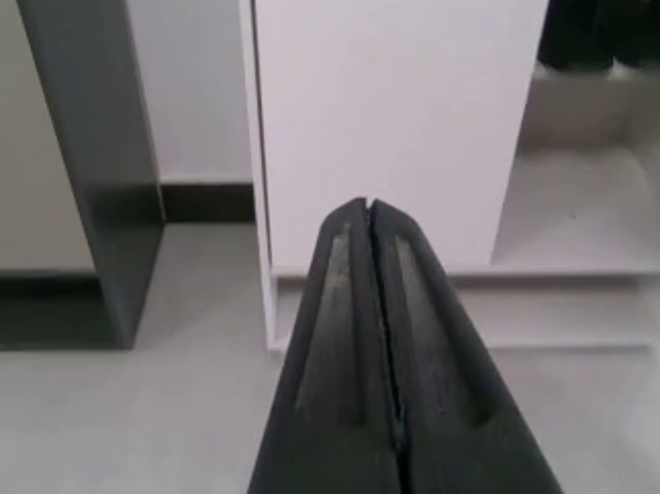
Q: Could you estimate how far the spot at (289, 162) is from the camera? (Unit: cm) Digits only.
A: 62.7
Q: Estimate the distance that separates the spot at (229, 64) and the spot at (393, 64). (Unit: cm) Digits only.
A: 32.5
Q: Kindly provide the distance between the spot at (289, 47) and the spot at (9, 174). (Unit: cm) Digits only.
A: 28.9
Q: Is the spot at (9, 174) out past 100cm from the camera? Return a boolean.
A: False
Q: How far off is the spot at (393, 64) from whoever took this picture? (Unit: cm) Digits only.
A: 56.9
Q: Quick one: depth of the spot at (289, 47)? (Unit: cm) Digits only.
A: 55.7
